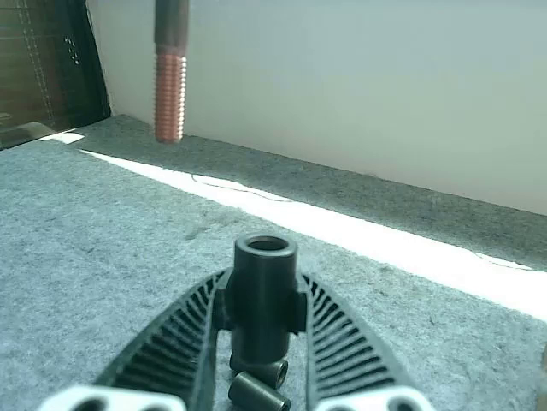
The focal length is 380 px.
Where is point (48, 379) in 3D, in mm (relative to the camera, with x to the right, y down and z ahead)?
(-154, 113, 252)

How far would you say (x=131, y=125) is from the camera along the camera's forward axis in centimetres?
71.0

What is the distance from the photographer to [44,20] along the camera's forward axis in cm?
63.4

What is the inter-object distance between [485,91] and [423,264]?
0.652ft

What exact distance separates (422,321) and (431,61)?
0.28 m

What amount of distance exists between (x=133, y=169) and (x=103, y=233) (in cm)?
16.4

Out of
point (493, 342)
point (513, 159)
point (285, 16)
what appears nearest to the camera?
point (493, 342)

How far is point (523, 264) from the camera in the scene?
34.8 cm

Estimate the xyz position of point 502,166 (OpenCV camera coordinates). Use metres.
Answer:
(0.241, -0.043, 0.425)

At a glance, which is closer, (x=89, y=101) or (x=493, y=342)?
(x=493, y=342)

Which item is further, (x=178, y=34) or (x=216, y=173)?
(x=216, y=173)

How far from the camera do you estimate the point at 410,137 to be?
466 mm

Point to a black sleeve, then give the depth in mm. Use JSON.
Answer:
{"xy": [264, 282], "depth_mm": 111}

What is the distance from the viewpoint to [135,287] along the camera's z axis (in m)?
0.33

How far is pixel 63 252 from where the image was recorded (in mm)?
376

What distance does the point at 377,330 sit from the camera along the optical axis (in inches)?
11.16

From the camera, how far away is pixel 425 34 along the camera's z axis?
0.41m

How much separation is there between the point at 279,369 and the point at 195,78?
499 millimetres
